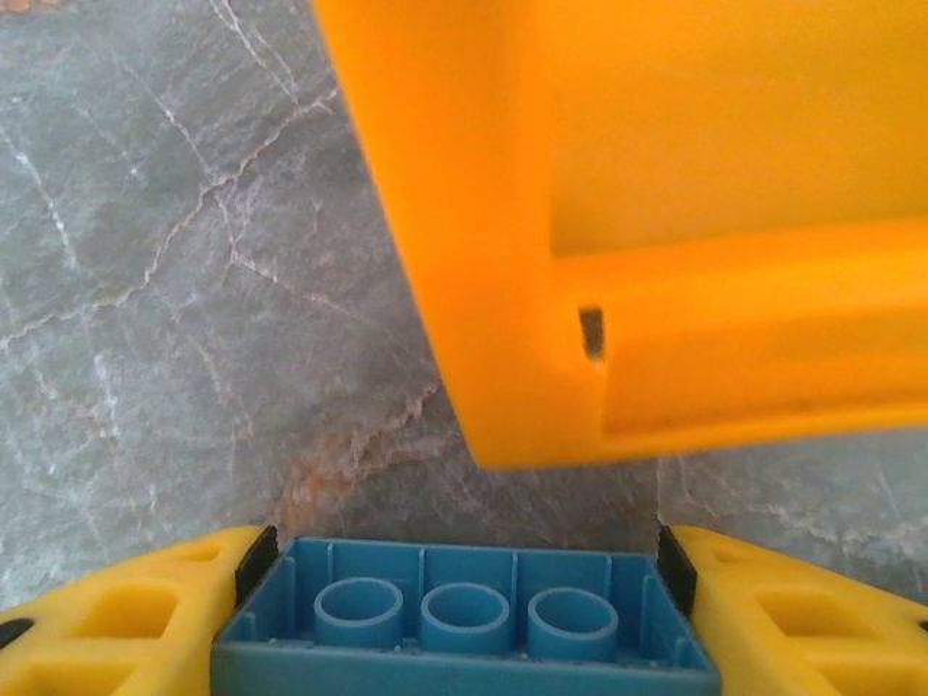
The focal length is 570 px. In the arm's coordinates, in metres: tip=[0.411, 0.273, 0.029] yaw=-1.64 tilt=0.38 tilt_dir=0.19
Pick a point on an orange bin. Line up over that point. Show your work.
Orange bin: at (656, 203)
Where the gripper would land: (472, 556)
Error right in the picture ≈ 0.029 m
Error up in the picture ≈ 0.057 m
Picture right, in the arm's axes = (cos(yaw), sin(yaw)) = (cos(-1.64), sin(-1.64)) = (-0.069, -0.998)
Picture up, in the arm's axes = (-sin(yaw), cos(yaw)) = (0.998, -0.069)
Move = error right × picture right + error up × picture up = 0.029 × (-0.069, -0.998) + 0.057 × (0.998, -0.069) = (0.055, -0.033) m
Target = tip + move = (0.411, 0.273) + (0.055, -0.033) = (0.466, 0.240) m
Distance to move = √(0.055² + (-0.033)²) = 0.064 m
Already lined up (within 0.02 m)? 0.064 ≥ 0.02, so no
